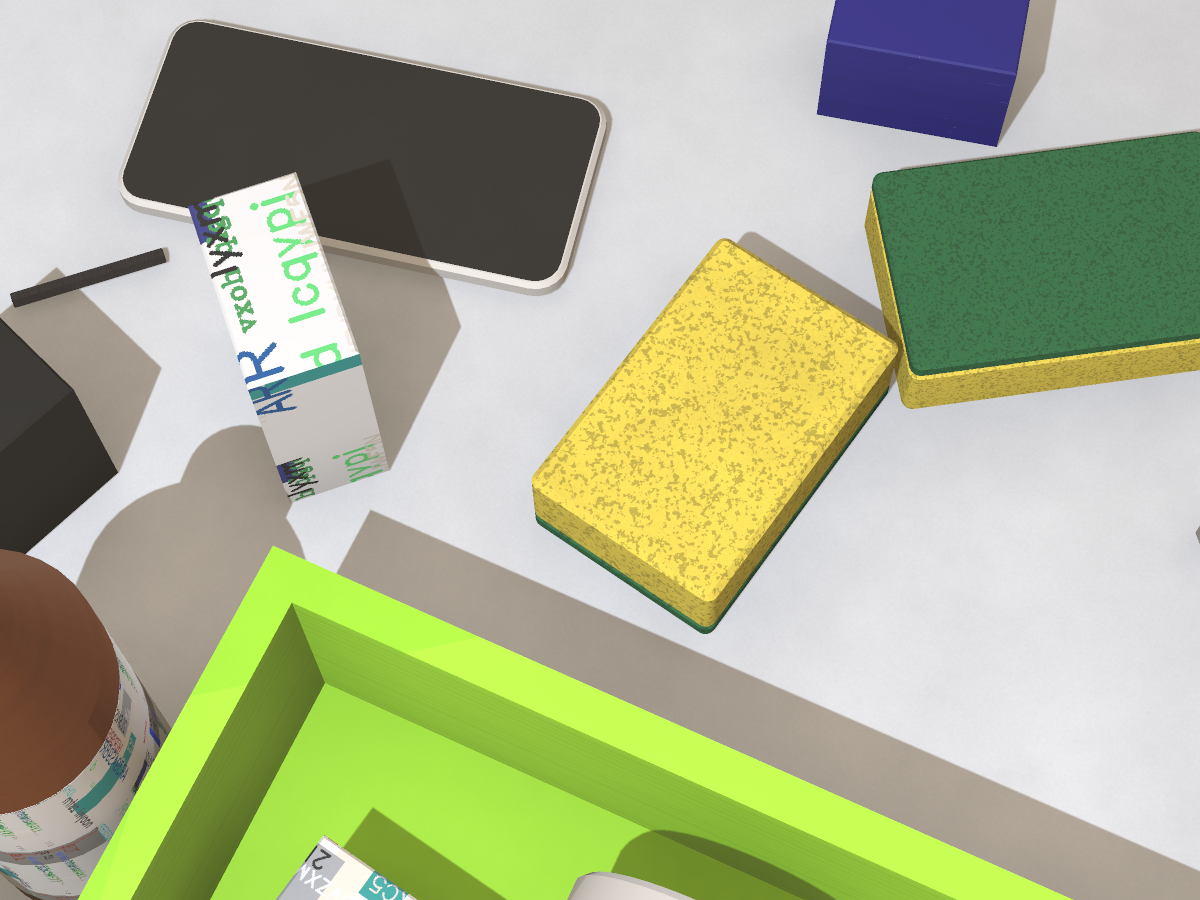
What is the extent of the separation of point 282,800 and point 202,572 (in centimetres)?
7.6

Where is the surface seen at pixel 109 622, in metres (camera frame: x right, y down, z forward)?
(-0.147, 0.052, 0.699)

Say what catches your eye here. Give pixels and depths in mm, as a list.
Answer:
- block [924,65]: 723 mm
- box [291,336]: 640 mm

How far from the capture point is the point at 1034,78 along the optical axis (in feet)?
2.518

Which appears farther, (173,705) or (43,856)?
(173,705)

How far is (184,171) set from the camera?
749mm

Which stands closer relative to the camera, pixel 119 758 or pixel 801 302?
pixel 119 758

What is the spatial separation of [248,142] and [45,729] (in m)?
0.269

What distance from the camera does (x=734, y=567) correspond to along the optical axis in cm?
66.9

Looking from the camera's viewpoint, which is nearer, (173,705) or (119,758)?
(119,758)

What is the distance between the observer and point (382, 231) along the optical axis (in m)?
0.739

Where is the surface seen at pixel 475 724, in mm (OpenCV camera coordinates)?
(-35, 76, 650)

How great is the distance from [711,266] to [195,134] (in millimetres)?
177

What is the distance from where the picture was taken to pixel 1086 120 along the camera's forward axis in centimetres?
76.1

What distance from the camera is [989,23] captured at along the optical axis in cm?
72.4

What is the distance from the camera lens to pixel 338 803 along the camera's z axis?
673 millimetres

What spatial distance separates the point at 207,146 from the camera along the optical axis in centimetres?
75.2

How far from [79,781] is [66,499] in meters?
0.156
